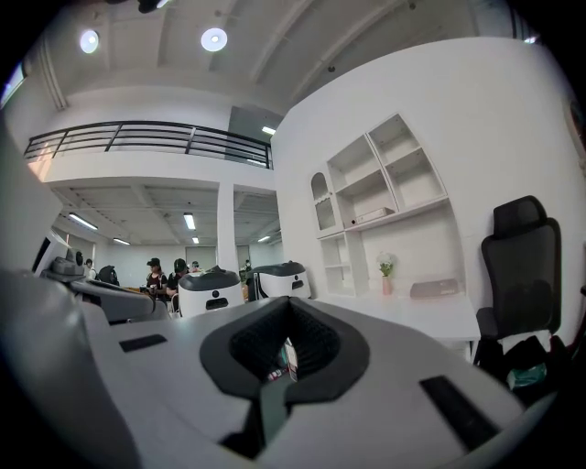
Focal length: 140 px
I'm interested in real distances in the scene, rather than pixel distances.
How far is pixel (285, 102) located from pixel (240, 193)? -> Approximately 299 cm.
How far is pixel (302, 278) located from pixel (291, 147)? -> Approximately 204 cm.
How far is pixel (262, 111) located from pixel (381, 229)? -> Approximately 436 cm.
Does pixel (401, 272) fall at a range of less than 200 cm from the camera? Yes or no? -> Yes.
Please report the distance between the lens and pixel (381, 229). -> Approximately 102 cm.
